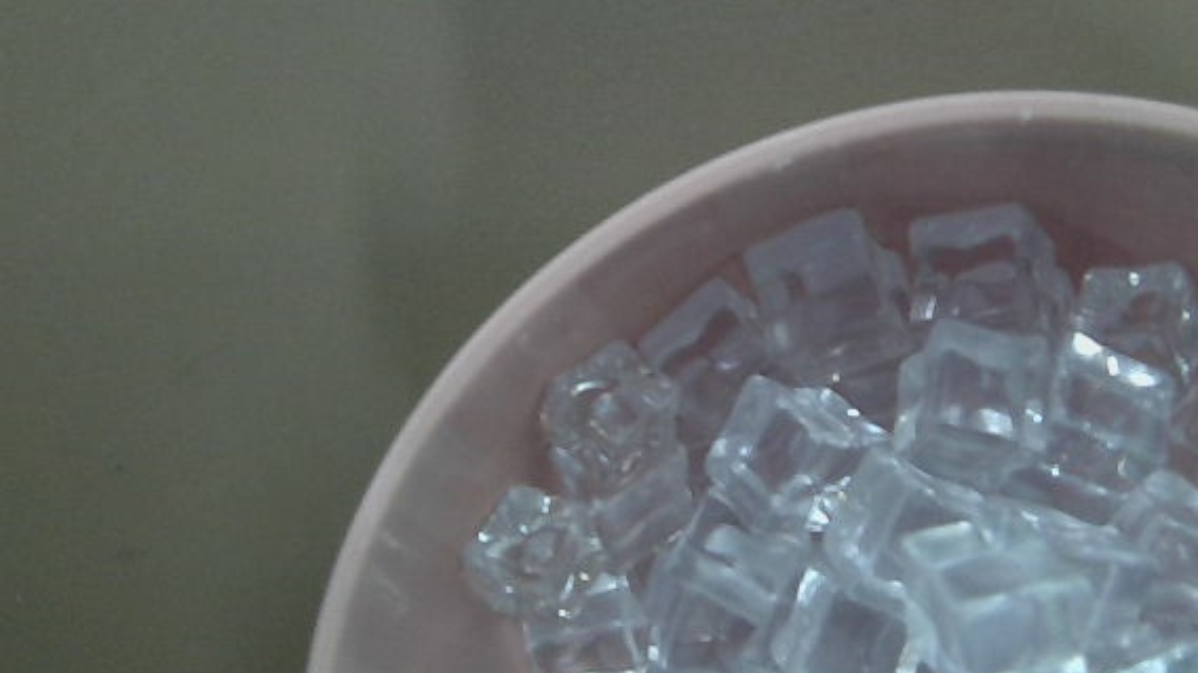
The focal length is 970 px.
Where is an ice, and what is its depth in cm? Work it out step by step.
Pixel: (532, 560)
Opposite edges: (496, 609), (572, 505)
Size in pixels = √((572 - 496)² + (609 - 505)²) = 129 px
True size ≈ 2.4 cm
Depth = focal length · true size / size in pixels = 970 · 2.4 / 129 = 18.0 cm
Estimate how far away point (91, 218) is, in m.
0.229
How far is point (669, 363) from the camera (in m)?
0.183
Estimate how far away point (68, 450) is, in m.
0.235
